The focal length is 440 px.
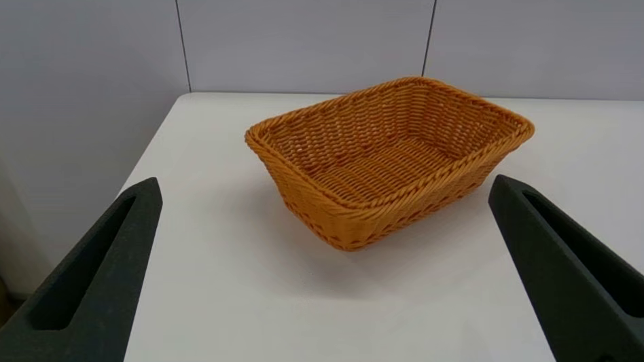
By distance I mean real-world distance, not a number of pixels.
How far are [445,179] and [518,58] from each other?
16.46 inches

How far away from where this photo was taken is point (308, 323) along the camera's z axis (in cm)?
38.1

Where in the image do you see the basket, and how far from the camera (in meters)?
(389,158), 0.600 meters

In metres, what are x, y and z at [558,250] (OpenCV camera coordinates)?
(0.050, 0.015, 0.095)

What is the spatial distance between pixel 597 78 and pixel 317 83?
0.468m

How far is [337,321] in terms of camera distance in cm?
38.5

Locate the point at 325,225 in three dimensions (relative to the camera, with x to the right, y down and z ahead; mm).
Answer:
(3, 44, 427)

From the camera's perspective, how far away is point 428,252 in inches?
18.14

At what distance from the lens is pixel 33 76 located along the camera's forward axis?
0.727m

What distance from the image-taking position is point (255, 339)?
365 mm

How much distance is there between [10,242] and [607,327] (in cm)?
127.5

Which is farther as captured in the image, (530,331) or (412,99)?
(412,99)

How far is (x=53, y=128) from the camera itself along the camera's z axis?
790 mm

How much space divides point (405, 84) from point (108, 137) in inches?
21.63

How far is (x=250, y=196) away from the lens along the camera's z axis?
1.724ft

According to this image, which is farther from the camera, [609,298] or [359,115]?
[359,115]

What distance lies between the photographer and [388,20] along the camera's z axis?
68.9 cm

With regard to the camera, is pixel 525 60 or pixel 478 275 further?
pixel 525 60
